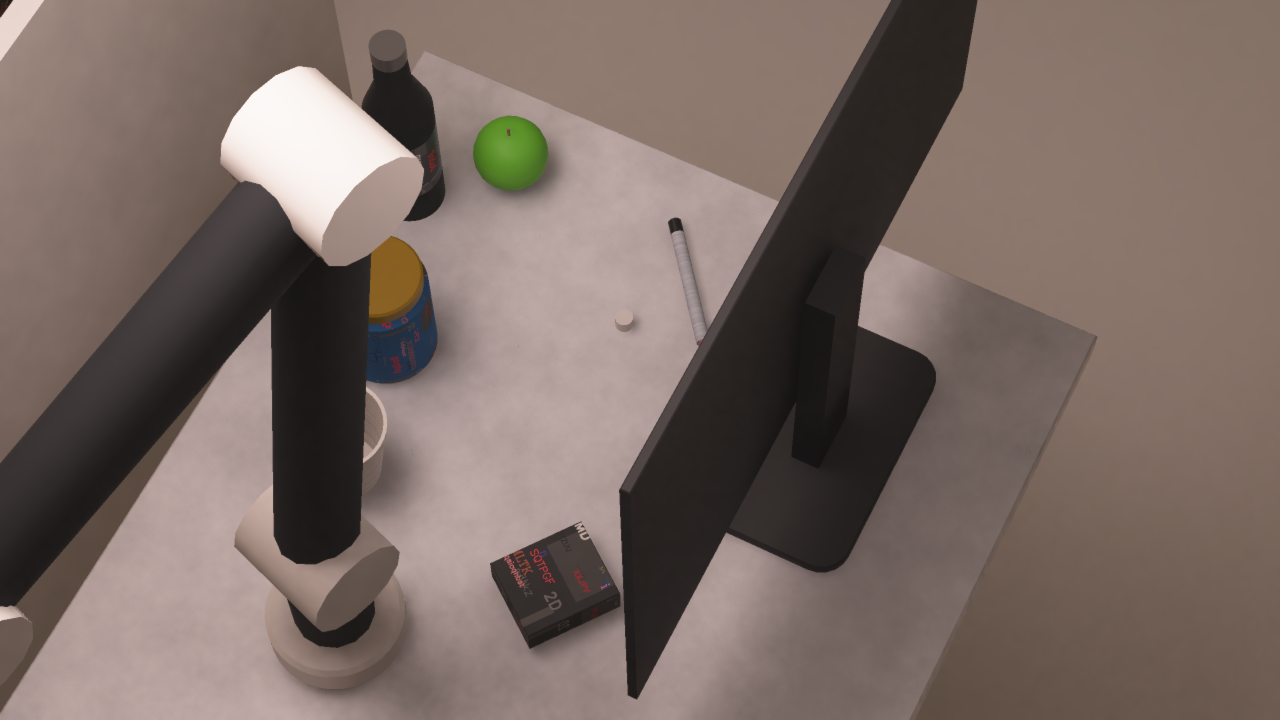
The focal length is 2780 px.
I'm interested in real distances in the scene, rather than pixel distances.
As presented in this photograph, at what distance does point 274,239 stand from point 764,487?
0.704 meters

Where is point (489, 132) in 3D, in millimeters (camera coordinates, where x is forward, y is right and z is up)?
(2402, -130, 196)

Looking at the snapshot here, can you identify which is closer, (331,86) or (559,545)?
(331,86)

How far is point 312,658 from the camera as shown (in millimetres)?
2206

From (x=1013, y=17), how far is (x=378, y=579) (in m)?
1.553

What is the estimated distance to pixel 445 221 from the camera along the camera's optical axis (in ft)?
7.964

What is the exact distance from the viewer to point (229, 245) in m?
1.703

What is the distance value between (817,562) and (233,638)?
0.478 meters

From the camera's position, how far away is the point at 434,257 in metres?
2.411

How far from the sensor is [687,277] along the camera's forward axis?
2386mm

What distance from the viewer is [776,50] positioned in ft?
11.097

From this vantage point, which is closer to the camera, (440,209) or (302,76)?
(302,76)

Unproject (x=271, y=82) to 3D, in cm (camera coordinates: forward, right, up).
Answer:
(170.0, -22.5, 16.9)

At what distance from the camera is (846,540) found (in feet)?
7.464

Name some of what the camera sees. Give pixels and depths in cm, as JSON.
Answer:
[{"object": "box", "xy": [555, 584], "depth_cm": 224.0}, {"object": "marker", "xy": [688, 279], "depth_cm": 238.5}]

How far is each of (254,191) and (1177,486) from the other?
1660mm

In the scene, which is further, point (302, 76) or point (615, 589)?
point (615, 589)

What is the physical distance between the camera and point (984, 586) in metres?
3.060
